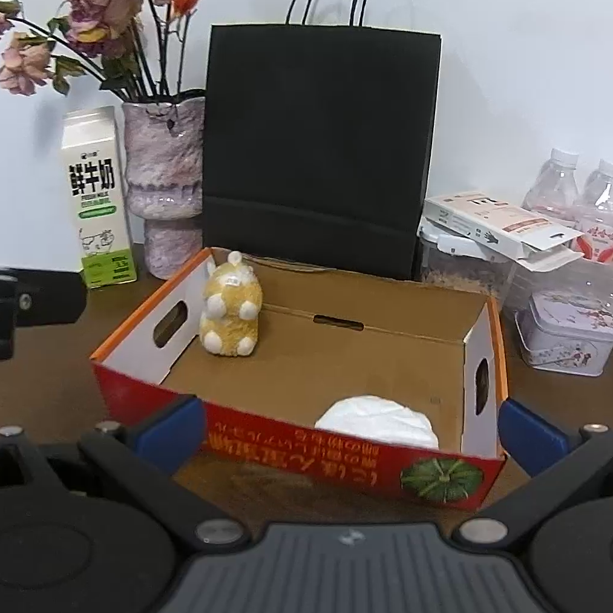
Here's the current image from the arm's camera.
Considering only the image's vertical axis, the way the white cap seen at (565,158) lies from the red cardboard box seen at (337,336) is up.
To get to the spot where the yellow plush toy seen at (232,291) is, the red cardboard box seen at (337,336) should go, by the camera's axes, 91 millimetres left, 49 millimetres up and 103 millimetres back.
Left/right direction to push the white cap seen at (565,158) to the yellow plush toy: left.
